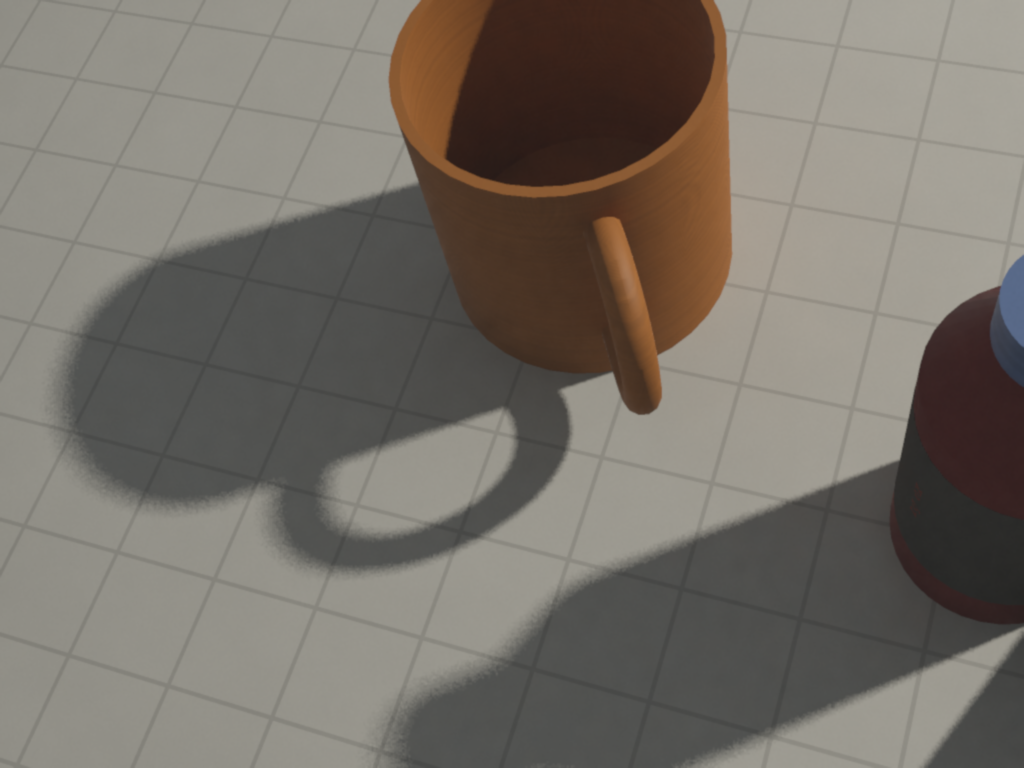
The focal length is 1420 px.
Out of the spot at (962,607) and the mug at (567,128), which one is the farther away?
=> mug at (567,128)
Compared with the spot at (2,717), is the spot at (972,538) closer to the camera? True or false?
=> true
whether the spot at (420,34) is farther from the viewer than the spot at (1002,327)
True or false?
=> true
What depth would a depth sensor at the camera report for the spot at (97,243)? I need it in cm. Digits only.
=> 47
